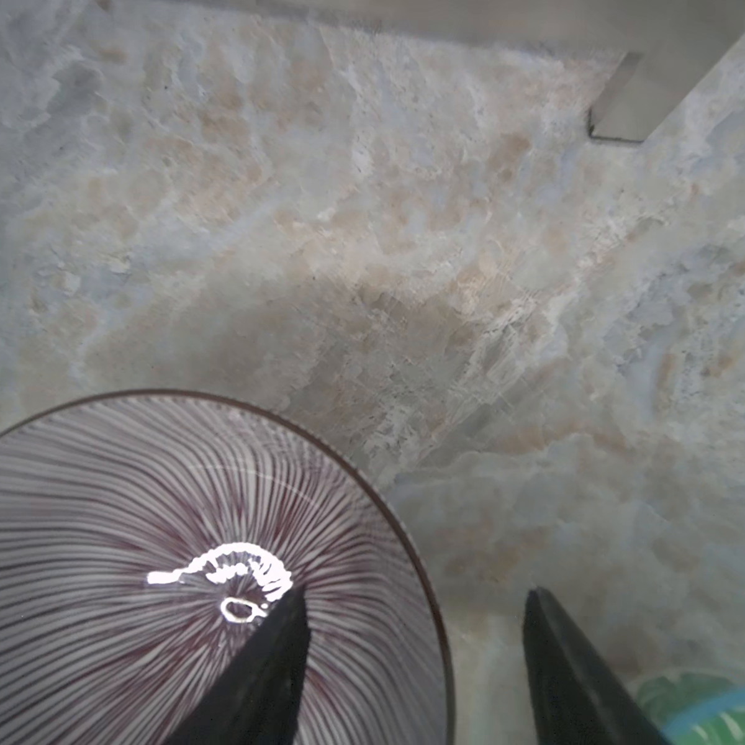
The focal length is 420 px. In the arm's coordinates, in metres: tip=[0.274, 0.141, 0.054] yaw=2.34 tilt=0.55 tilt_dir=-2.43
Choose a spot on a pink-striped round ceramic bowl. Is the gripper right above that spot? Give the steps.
Pink-striped round ceramic bowl: pixel (110, 548)
Where the gripper would land: (410, 610)
Offset right in the image ≈ -0.073 m
Offset up in the image ≈ 0.012 m
Image right, in the arm's axes = (cos(yaw), sin(yaw)) = (cos(2.34), sin(2.34)) = (-0.696, 0.718)
Image up, in the arm's axes = (-sin(yaw), cos(yaw)) = (-0.718, -0.696)
Move = offset right × image right + offset up × image up = -0.073 × (-0.696, 0.718) + 0.012 × (-0.718, -0.696) = (0.042, -0.061) m
New position = tip + move = (0.274, 0.141) + (0.042, -0.061) = (0.316, 0.080) m
Distance to move = √(0.042² + (-0.061)²) = 0.074 m
Lined up (within 0.02 m)? 0.074 ≥ 0.02, so no
